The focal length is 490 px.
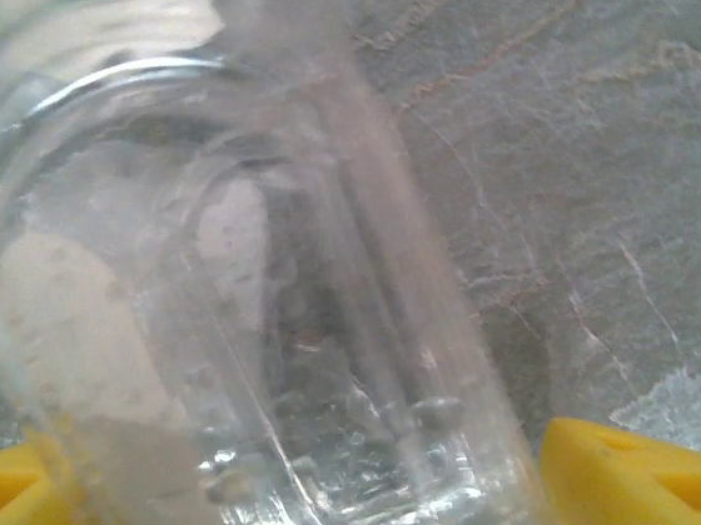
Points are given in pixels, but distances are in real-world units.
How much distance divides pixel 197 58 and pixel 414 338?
0.07 metres

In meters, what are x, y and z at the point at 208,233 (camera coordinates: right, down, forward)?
(-0.029, -0.006, 0.099)

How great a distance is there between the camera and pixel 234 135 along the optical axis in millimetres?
100

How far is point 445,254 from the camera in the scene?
0.11 metres

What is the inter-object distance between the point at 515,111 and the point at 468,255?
1.28 inches

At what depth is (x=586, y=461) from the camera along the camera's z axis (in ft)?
0.26

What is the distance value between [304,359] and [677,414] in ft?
0.28

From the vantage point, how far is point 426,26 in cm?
10.3

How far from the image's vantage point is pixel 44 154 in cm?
9.1

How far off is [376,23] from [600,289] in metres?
0.08

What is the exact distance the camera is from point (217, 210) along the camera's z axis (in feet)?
0.33

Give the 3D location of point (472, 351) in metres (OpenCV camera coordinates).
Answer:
(0.027, 0.020, 0.109)

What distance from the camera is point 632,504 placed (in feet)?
0.22

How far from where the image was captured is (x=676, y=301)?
0.11 m

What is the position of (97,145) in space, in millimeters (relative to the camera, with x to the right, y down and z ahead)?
(-50, -23, 94)

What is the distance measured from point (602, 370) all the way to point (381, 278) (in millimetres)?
55

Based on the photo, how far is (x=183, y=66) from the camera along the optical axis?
99 millimetres

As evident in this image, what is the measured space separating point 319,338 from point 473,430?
40mm
